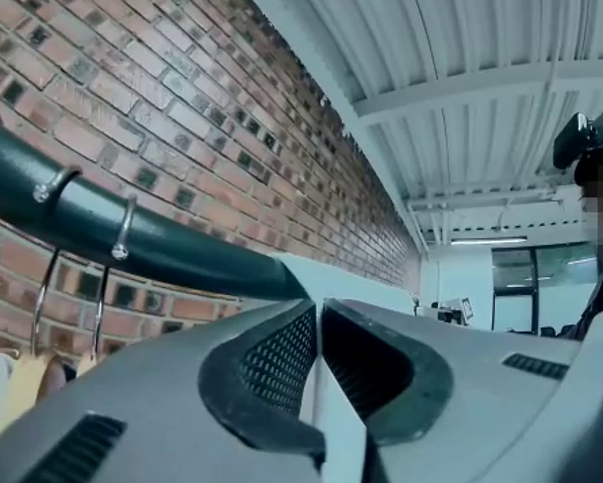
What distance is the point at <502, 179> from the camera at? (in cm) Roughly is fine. 170 cm
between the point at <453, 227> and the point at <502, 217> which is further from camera the point at <453, 227>
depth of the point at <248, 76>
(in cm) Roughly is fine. 53 cm
